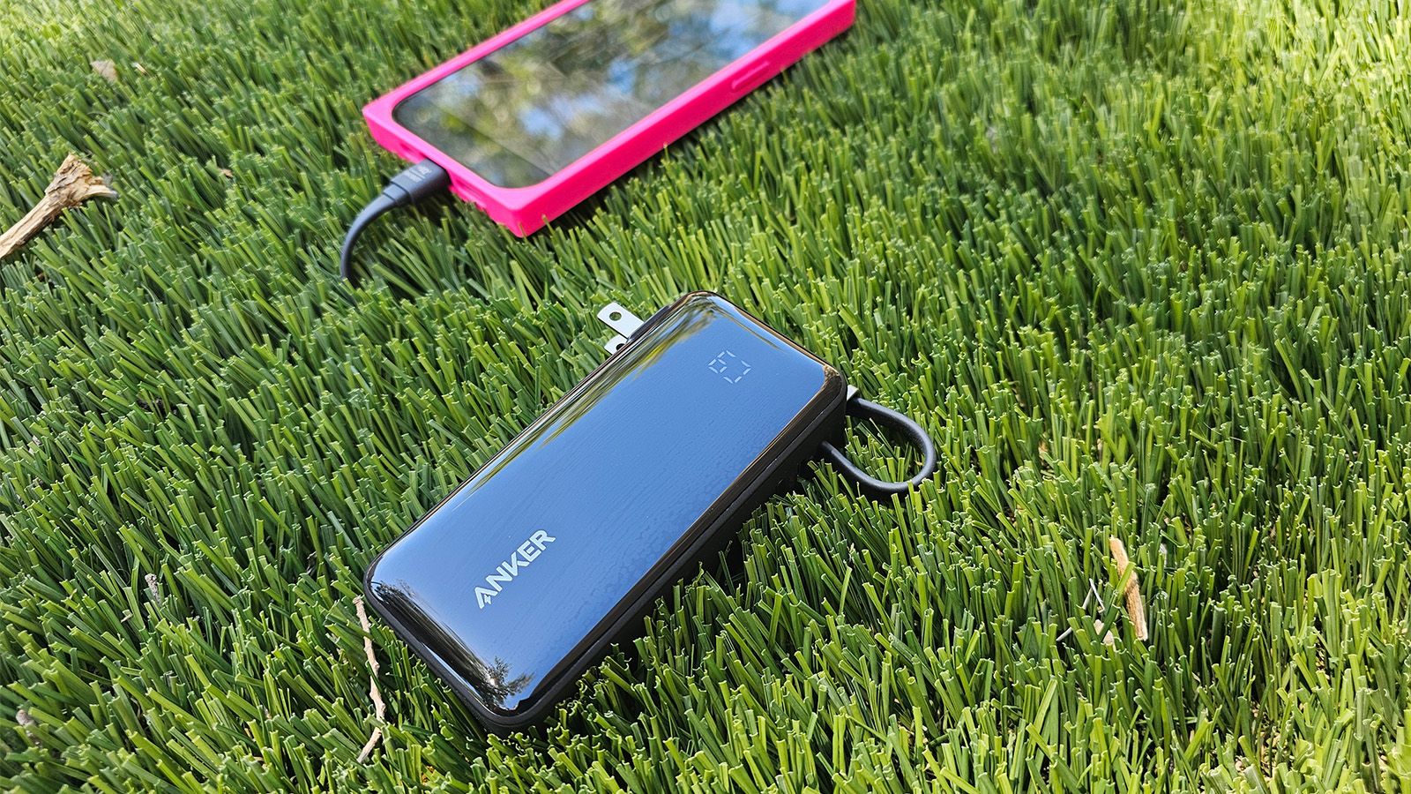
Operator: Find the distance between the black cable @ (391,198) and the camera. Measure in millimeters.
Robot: That's 299 millimeters.
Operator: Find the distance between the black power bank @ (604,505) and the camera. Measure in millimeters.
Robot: That's 216 millimeters.
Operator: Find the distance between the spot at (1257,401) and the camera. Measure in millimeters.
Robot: That's 233 millimeters.
